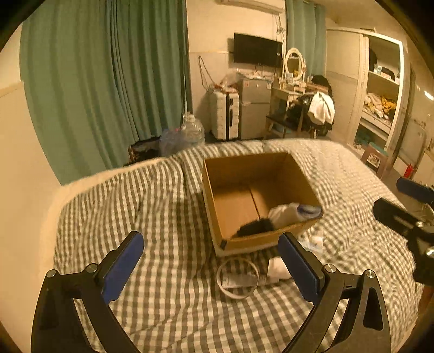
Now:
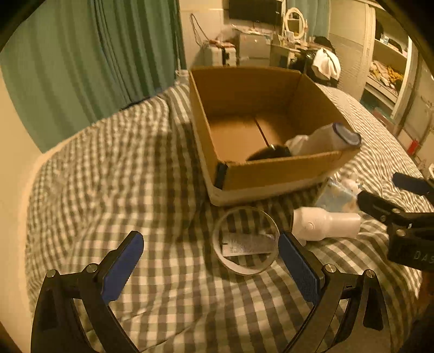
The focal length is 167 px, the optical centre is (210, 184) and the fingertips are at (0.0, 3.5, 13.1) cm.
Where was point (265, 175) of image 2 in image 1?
[248, 244]
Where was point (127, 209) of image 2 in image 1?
[161, 257]
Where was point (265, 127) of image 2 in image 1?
[256, 195]
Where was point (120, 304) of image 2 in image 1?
[157, 315]
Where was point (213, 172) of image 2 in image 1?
[219, 242]
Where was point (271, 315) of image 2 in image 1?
[251, 321]
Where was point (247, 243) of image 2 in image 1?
[238, 280]
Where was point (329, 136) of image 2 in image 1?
[295, 213]
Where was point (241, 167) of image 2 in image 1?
[234, 242]
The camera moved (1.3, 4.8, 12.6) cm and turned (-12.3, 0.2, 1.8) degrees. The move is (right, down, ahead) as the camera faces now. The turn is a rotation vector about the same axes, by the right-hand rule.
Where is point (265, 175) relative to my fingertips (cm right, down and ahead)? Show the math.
Match in image 1: (248, 244)
Lens distortion: too large to triangulate
Estimated depth ~ 16.0 cm
Right of the camera ~ 5.5 cm
Down from the camera ~ -0.9 cm
From the fingertips = (right, down, depth) - fingertips = (5.5, -0.9, 16.0) - (0.0, 3.5, 13.1) = (5.5, -4.4, 2.9) cm
If I closed now, would that point be between the fingertips? no
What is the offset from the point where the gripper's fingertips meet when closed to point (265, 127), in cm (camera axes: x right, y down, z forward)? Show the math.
Match in image 1: (256, 195)
Lens distortion: too large to triangulate
Estimated depth ~ 30.7 cm
Right of the camera ~ 10.9 cm
Down from the camera ~ -11.3 cm
From the fingertips = (right, down, depth) - fingertips = (10.9, -11.3, 30.7) - (0.0, 3.5, 13.1) = (10.9, -14.8, 17.6) cm
If I closed now, would that point be between the fingertips? no
